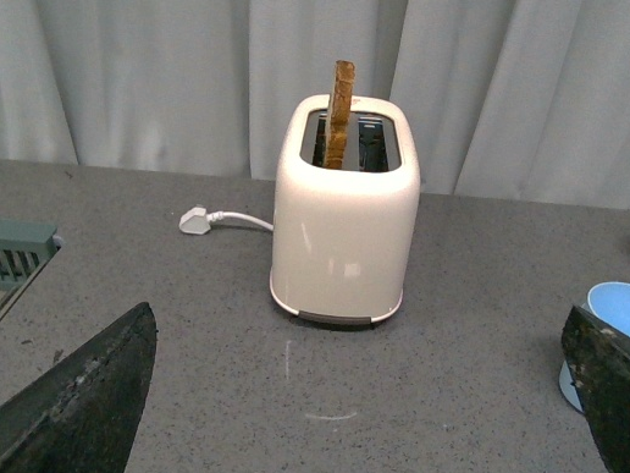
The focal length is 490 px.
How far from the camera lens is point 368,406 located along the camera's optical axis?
41.4cm

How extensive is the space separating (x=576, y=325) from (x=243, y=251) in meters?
0.507

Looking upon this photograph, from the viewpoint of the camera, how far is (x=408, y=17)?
1.923 feet

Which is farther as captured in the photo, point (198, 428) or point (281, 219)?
point (281, 219)

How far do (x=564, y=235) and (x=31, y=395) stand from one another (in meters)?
0.697

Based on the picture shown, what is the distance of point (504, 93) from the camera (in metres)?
0.619

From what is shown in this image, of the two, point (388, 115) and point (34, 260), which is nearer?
point (388, 115)

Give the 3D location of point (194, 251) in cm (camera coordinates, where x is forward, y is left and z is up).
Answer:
(57.9, 14.3, -1.7)

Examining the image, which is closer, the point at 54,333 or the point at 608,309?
the point at 608,309

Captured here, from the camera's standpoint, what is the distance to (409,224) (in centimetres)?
43.0

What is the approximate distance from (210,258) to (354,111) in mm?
234

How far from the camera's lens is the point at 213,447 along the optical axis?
0.374 m

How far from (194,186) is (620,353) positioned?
2.205 ft

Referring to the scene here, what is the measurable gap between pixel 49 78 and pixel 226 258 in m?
0.375

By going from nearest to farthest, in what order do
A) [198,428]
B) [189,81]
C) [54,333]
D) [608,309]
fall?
1. [198,428]
2. [608,309]
3. [54,333]
4. [189,81]

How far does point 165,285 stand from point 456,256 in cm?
34.6

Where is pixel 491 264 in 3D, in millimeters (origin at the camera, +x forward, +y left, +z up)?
(591, -213, -34)

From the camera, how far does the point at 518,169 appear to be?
2.259 ft

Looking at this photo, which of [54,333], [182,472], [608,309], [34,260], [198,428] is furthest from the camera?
[34,260]

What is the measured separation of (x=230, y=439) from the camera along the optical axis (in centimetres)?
38.1

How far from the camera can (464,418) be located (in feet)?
1.344

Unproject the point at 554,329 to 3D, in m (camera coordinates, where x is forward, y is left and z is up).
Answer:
(0.503, -0.248, -0.096)

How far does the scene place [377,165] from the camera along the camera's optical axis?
0.474m
